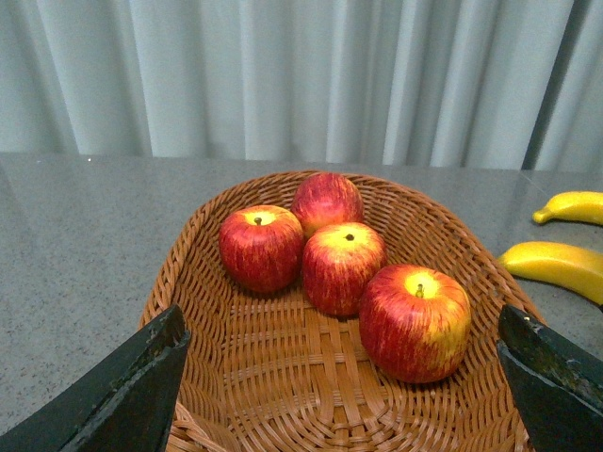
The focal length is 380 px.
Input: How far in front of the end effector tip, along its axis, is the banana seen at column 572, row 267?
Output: 8.0 inches
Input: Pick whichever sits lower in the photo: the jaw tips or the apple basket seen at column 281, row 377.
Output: The apple basket seen at column 281, row 377
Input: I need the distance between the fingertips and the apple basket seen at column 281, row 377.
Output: 6.6 inches
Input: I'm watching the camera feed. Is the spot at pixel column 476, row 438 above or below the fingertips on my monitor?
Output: Below
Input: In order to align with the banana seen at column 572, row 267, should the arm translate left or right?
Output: Right
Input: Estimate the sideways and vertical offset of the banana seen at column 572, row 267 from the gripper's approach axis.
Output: 9.5 inches right, 5.2 inches down
